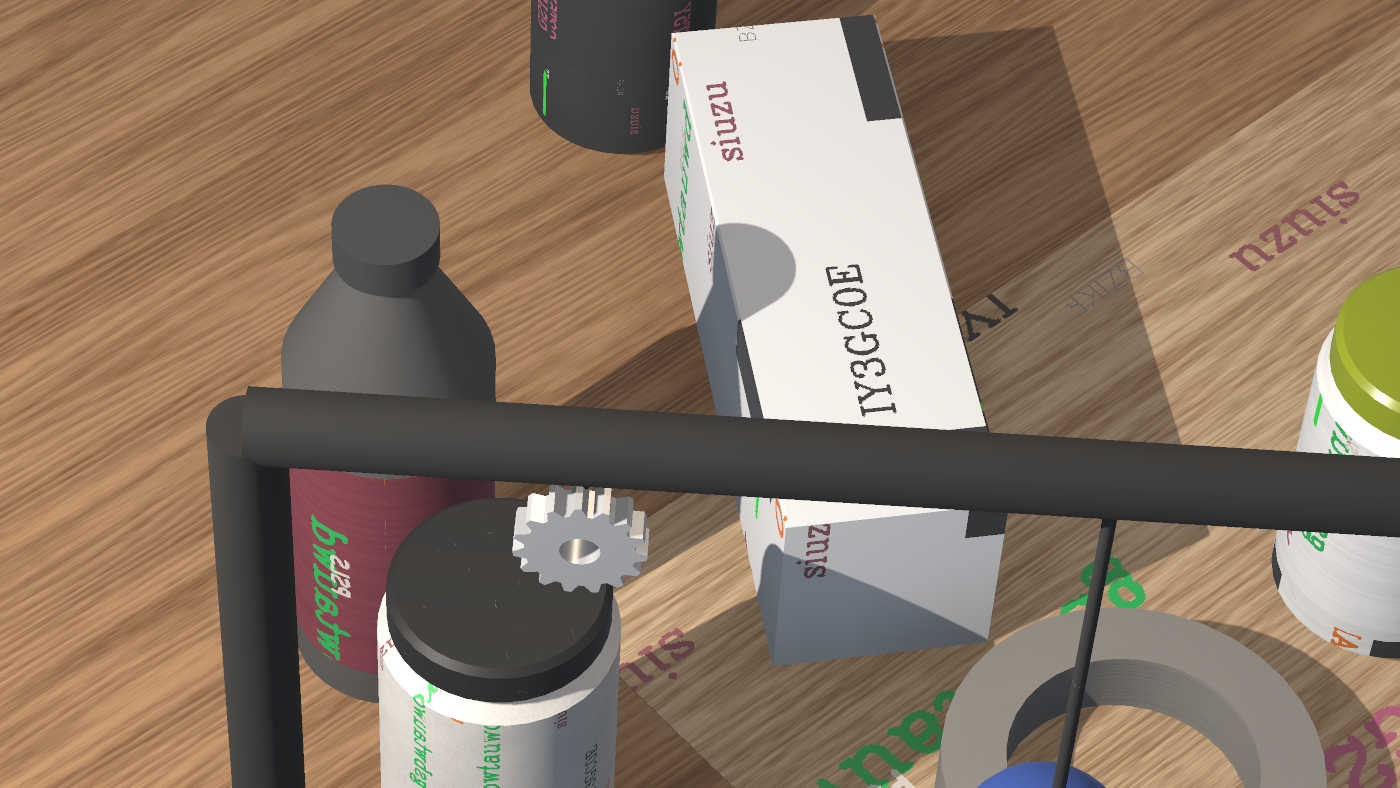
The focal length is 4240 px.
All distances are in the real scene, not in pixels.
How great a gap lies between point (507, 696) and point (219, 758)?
16.1 centimetres

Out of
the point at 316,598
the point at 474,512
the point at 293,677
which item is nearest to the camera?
the point at 293,677

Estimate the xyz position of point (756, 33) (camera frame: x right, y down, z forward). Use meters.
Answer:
(0.018, -0.117, 1.382)

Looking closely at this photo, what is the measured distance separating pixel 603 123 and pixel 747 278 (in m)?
0.131

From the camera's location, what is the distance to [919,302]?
4.300 ft

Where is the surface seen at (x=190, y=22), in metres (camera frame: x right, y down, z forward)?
(-0.177, -0.129, 1.474)

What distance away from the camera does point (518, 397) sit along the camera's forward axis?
137.2 centimetres

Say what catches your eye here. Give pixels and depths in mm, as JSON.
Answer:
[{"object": "box", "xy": [826, 323], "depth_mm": 1304}, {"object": "gear", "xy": [580, 537], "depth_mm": 887}]

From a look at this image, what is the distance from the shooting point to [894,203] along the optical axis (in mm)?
1337

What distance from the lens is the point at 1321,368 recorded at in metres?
1.263

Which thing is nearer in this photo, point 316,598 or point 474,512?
point 474,512

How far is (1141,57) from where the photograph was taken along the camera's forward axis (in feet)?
4.865

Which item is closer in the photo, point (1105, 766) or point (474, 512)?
point (474, 512)

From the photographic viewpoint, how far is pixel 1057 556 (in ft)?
4.394

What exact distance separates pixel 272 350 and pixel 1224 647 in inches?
12.80

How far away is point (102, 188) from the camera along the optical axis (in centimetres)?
142.3

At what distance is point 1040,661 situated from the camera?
1.283 m

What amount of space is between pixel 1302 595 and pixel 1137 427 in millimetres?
93
